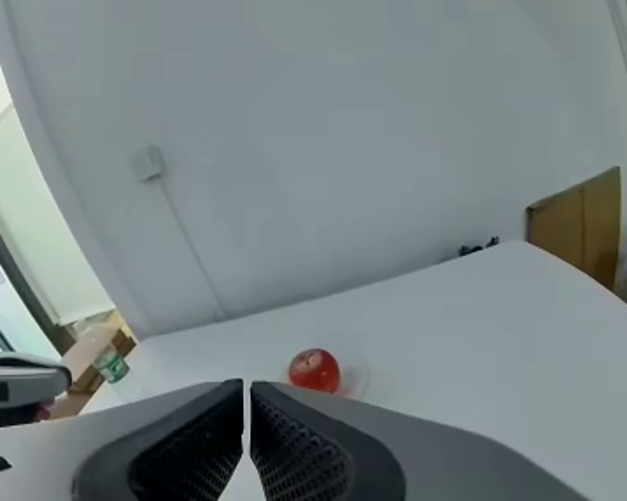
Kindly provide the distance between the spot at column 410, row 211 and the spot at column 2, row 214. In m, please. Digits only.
1.805

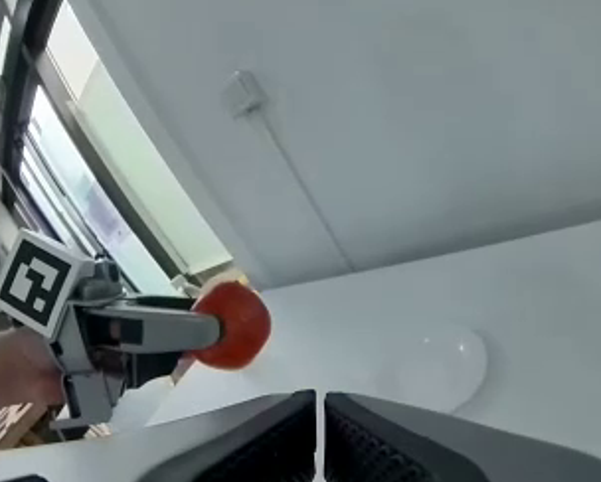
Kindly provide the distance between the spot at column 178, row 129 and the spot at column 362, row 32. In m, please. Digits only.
0.538

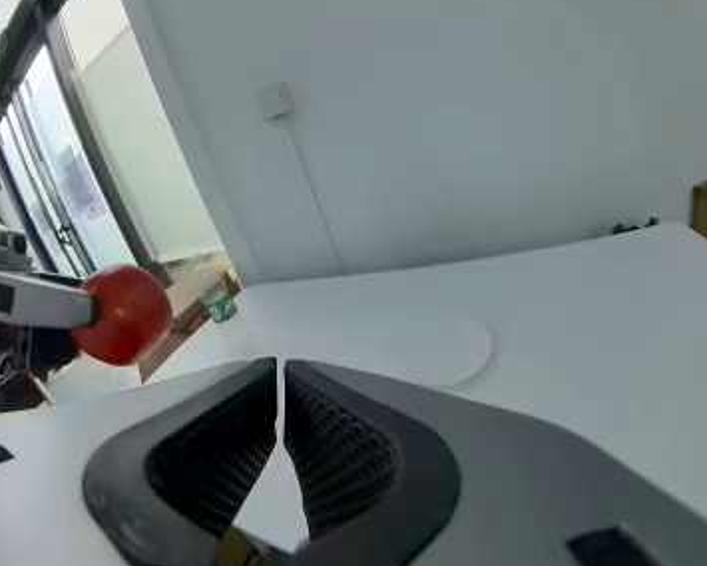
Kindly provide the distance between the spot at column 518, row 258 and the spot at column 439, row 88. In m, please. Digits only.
0.396

